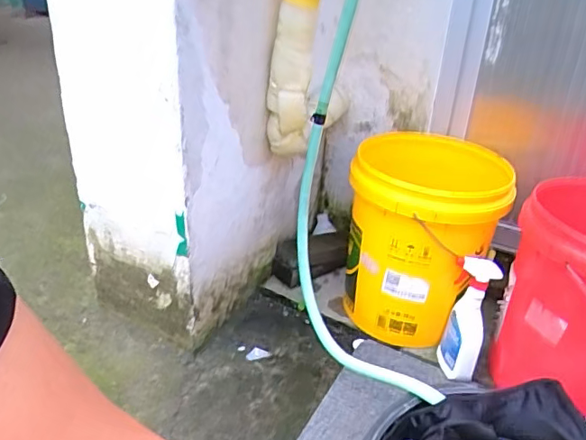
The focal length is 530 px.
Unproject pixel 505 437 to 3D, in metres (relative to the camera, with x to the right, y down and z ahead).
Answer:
(0.311, 0.319, 0.773)

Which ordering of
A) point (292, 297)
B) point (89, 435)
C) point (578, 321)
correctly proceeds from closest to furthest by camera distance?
point (89, 435) → point (578, 321) → point (292, 297)

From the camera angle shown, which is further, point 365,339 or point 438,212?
point 365,339

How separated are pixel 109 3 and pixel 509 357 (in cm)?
93.5

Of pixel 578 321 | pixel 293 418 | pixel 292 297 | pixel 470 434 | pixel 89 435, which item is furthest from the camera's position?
pixel 292 297

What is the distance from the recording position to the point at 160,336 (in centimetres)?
107.8

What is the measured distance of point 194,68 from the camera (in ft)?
2.70

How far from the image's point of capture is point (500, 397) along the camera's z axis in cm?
78.6

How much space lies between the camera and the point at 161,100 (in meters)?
0.82

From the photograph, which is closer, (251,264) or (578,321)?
(578,321)

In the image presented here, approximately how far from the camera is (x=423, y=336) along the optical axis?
1079 mm

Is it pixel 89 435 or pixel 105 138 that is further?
pixel 105 138

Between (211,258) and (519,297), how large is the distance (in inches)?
22.71

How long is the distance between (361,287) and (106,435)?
2.961 feet

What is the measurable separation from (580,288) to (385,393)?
388 millimetres

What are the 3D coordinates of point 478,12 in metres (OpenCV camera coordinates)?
(0.352, -0.395, 1.001)

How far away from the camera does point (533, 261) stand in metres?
0.91

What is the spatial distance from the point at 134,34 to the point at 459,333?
2.593ft

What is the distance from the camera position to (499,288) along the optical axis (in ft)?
3.75

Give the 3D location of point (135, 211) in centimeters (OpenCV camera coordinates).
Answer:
(-28.8, -1.6, 96.4)

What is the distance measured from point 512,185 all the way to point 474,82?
30.2 cm

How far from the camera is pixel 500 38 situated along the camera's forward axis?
1067 mm

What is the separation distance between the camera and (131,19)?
0.79 m
